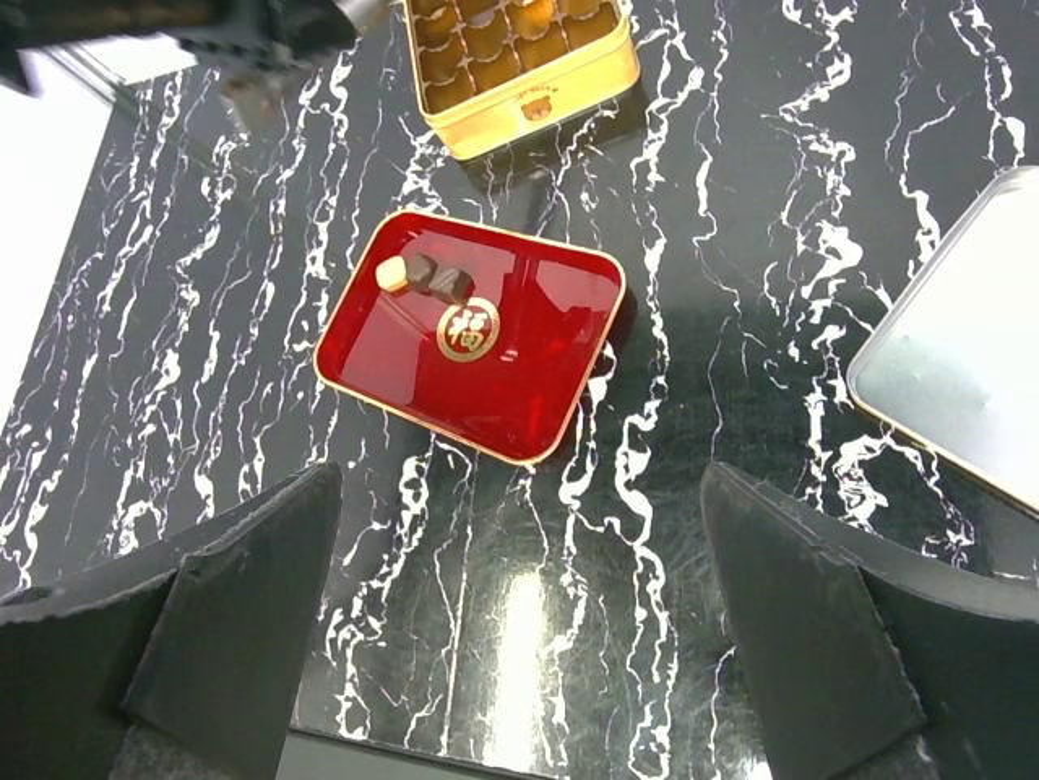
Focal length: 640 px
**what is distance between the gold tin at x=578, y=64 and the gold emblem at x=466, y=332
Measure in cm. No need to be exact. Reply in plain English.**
Taking depth into account, the gold tin at x=578, y=64 and the gold emblem at x=466, y=332 are 23 centimetres apart.

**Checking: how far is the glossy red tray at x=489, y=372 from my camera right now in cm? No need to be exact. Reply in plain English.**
From the lens, the glossy red tray at x=489, y=372 is about 49 centimetres away.

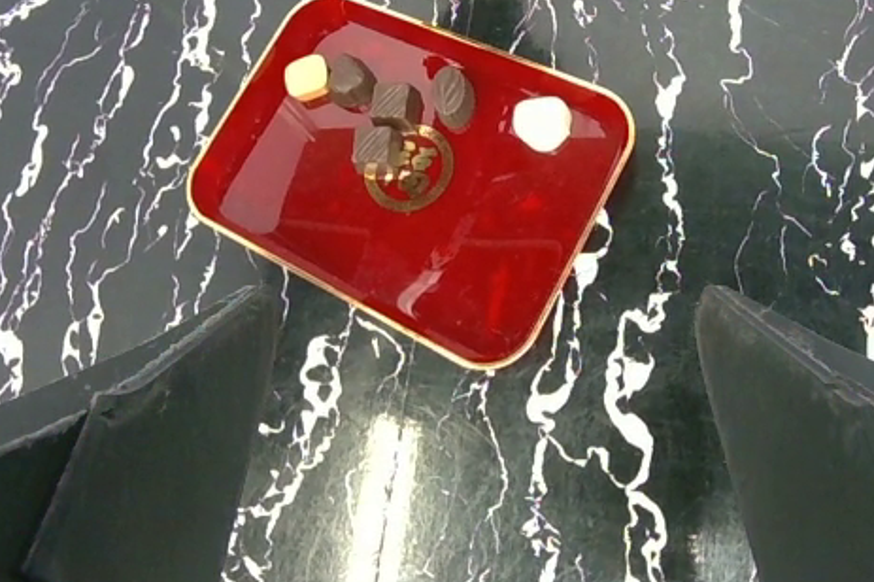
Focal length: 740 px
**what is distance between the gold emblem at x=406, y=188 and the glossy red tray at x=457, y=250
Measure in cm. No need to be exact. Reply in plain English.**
Taking depth into account, the gold emblem at x=406, y=188 and the glossy red tray at x=457, y=250 are 5 centimetres apart.

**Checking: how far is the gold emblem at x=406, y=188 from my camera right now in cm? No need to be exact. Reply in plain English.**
From the lens, the gold emblem at x=406, y=188 is about 44 centimetres away.

